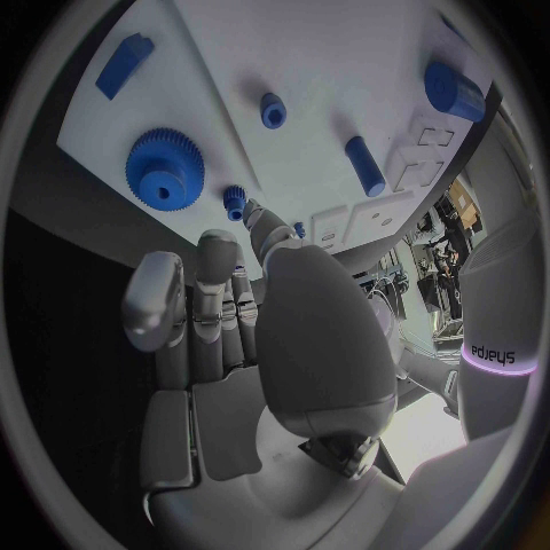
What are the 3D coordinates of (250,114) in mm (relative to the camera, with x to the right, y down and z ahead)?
(-12, -73, 69)

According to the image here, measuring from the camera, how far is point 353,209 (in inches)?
7.72

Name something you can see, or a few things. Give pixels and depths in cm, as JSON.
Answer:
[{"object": "large blue gear", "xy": [165, 169], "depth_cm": 7.7}]

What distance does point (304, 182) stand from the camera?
13.0cm

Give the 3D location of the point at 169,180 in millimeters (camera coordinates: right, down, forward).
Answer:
(-68, -50, 82)

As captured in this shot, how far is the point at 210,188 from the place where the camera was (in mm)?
123

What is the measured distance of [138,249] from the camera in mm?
169

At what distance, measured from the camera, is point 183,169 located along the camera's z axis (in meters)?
0.087

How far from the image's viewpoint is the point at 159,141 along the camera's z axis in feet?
0.216

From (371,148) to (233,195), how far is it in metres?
0.125

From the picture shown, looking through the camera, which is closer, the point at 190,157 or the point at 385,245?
the point at 190,157

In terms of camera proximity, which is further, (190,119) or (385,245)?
(385,245)

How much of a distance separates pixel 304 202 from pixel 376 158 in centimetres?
8.9

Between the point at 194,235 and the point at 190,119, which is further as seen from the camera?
the point at 194,235

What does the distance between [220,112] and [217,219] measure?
0.099 m

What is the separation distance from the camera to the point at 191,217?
14.7 cm

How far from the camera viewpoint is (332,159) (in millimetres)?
107

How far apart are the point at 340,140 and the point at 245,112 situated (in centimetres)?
7.0
